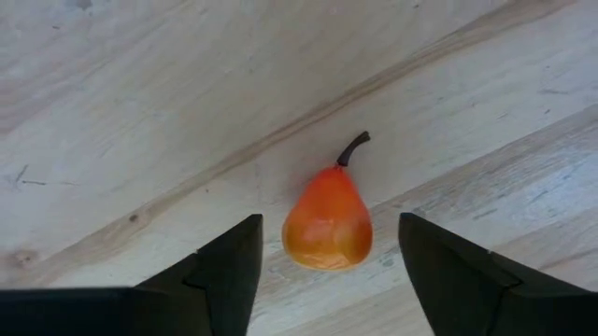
- How far must the fingertips go to be at the small orange toy pear at (327, 221) in cm?
- 1.1 centimeters
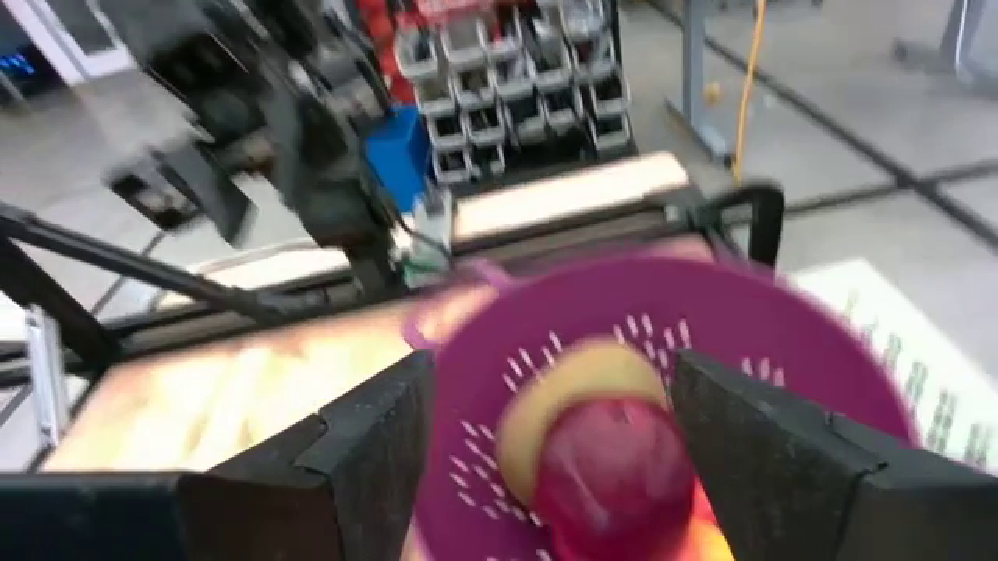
- How far must the fingertips go to be at the dark red ball at (613, 458)?
a: 0.9 centimeters b: 3.7 centimeters c: 1.8 centimeters d: 0.4 centimeters
- b: 3.7 centimeters
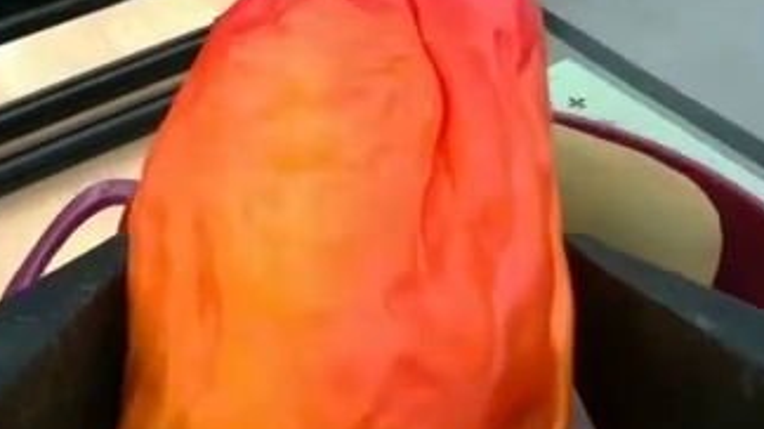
- How far must the fingertips go to be at the mango at (352, 272)?
a: 2.8 centimeters b: 1.7 centimeters c: 1.1 centimeters
- a: 2.8 centimeters
